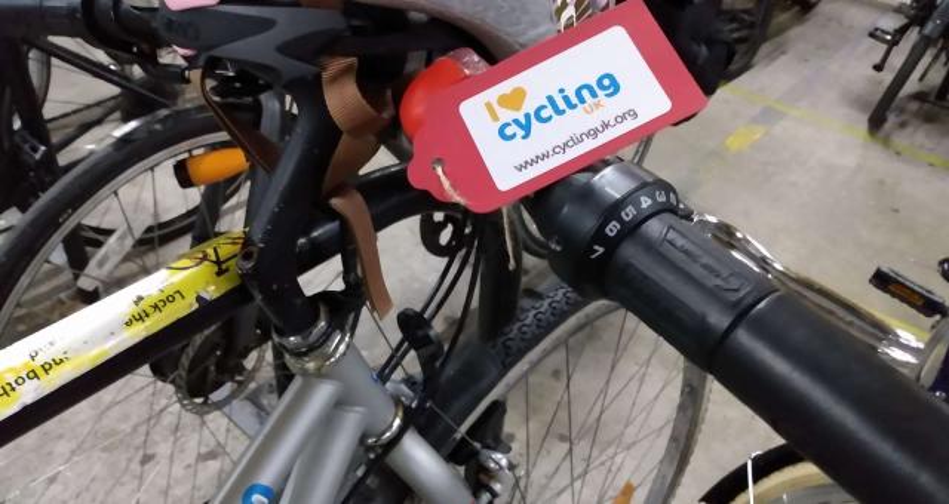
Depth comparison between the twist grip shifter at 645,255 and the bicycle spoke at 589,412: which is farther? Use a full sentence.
For the twist grip shifter at 645,255 versus the bicycle spoke at 589,412, the deeper object is the bicycle spoke.
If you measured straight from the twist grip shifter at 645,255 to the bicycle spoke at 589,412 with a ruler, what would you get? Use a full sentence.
The actual distance between the twist grip shifter at 645,255 and the bicycle spoke at 589,412 is close to 54.7 cm.
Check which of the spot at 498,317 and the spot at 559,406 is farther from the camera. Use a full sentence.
Between the spot at 498,317 and the spot at 559,406, the one lying at greater depth is the spot at 559,406.
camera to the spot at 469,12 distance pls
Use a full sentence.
From the lens, the spot at 469,12 is about 25.2 cm away.
